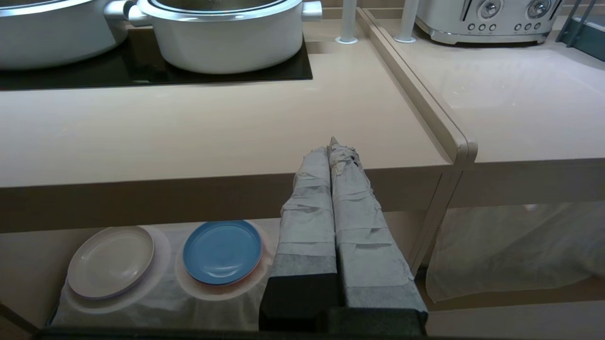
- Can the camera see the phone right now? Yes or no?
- No
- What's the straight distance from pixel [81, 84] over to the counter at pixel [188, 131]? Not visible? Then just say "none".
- 303 millimeters
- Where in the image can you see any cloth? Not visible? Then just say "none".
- [170, 301]
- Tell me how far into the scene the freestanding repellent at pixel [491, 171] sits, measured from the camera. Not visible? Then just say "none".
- none
